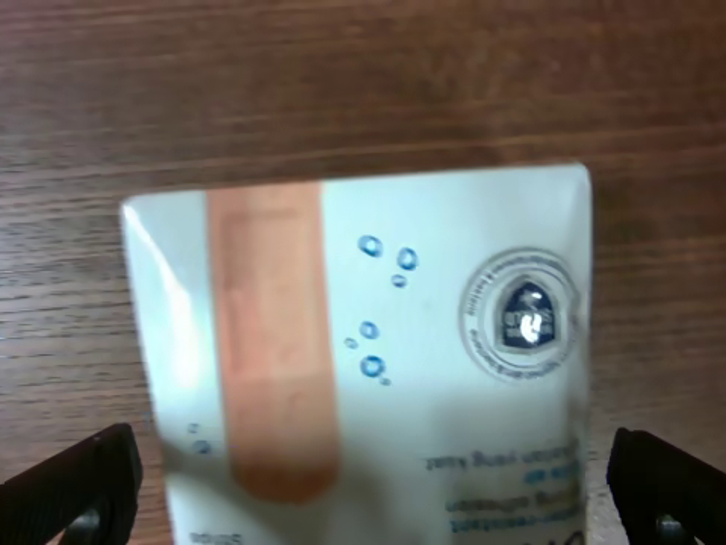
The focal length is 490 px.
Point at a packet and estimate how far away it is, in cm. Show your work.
Position in the image: (363, 305)
Endpoints: (142, 355), (587, 355)
Size in pixels = 587 - 142 = 445 px
True size ≈ 7.9 cm
Distance = focal length · true size / size in pixels = 490 · 7.9 / 445 = 8.7 cm
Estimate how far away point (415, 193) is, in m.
0.08
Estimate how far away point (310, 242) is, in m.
0.08
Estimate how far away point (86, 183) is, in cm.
11.9
